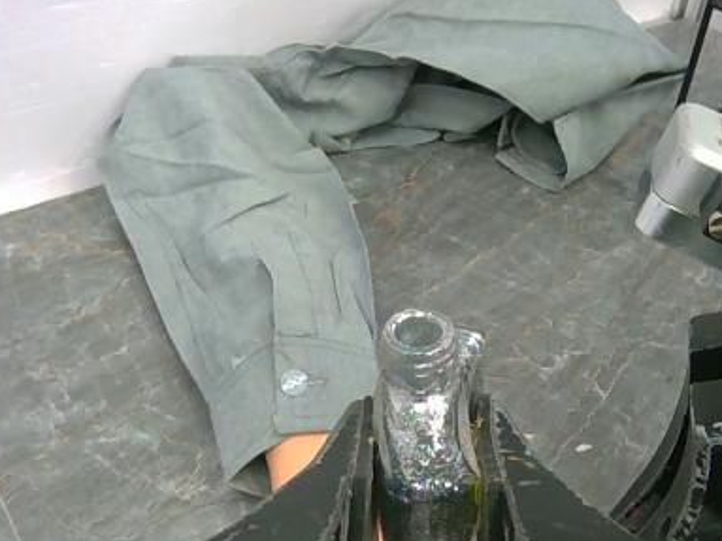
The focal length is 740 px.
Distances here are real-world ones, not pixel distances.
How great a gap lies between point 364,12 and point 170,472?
0.41 m

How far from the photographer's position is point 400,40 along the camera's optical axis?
0.53 m

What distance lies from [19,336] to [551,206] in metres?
0.34

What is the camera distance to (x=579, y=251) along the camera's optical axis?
18.46 inches

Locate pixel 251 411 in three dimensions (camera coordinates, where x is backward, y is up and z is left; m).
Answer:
(-0.327, -0.062, 0.047)

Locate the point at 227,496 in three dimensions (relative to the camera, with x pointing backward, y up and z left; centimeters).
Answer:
(-33.7, -10.3, 6.0)

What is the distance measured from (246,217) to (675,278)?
264 mm

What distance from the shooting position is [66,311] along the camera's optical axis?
0.43 meters

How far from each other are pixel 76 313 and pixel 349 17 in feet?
1.04

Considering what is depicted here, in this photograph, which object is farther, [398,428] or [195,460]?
[195,460]

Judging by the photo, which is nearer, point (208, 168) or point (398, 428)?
point (398, 428)

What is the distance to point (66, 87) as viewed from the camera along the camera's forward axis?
20.28 inches

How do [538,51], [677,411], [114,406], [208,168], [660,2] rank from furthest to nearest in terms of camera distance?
1. [660,2]
2. [538,51]
3. [208,168]
4. [114,406]
5. [677,411]

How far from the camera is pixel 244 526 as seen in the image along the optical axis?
8.8 cm

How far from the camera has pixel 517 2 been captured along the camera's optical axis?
0.54 metres

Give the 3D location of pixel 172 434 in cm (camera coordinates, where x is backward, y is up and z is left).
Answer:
(-36.6, -8.0, 9.1)

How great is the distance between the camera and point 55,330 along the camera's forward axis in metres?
0.42

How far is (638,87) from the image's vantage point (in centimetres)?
51.9

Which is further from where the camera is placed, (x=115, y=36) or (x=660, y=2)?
(x=660, y=2)

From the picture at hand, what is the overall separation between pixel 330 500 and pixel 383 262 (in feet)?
1.22

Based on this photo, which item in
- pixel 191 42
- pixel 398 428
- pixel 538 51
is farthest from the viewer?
pixel 191 42

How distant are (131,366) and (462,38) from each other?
12.25 inches

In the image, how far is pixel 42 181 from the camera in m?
0.53
